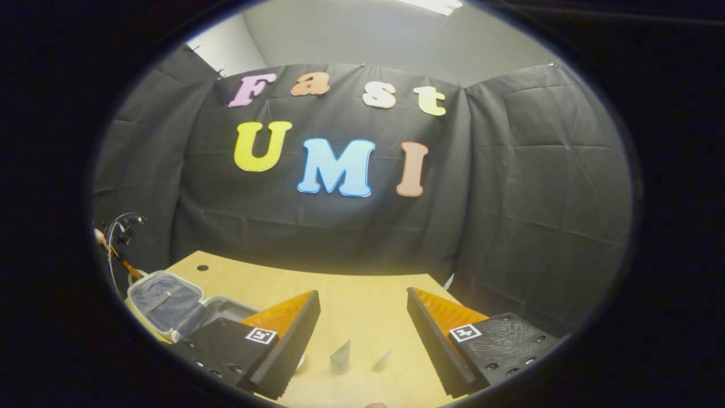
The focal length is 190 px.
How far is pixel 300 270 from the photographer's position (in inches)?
30.15

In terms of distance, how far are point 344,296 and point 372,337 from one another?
206 mm

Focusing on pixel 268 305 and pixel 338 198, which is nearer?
pixel 268 305

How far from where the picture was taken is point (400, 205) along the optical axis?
80.9 cm

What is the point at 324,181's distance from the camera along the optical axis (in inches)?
29.99

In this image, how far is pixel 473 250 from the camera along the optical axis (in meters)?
0.769

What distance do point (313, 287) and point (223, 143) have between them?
0.910 meters

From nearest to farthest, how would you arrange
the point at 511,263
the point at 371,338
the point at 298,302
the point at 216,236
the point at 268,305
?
the point at 298,302
the point at 371,338
the point at 268,305
the point at 511,263
the point at 216,236

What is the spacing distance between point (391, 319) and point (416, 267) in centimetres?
43.5

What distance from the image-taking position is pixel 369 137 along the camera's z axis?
0.778 m

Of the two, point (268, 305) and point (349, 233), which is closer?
point (268, 305)

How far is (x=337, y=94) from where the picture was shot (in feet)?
2.457

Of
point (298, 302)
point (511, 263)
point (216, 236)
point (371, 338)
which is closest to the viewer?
point (298, 302)

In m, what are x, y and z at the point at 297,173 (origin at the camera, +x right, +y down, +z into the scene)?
(-0.296, -0.180, 0.748)

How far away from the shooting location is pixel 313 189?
29.88 inches

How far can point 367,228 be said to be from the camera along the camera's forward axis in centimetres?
79.5

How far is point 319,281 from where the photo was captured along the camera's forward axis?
0.605 m

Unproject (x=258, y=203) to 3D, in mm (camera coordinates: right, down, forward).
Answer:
(-482, -27, 729)

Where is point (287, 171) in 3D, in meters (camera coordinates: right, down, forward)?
(-0.341, -0.190, 0.741)

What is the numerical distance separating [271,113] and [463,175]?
107.3cm

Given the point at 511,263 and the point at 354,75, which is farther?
the point at 354,75

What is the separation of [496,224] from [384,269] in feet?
1.935

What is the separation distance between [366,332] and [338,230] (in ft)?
1.621
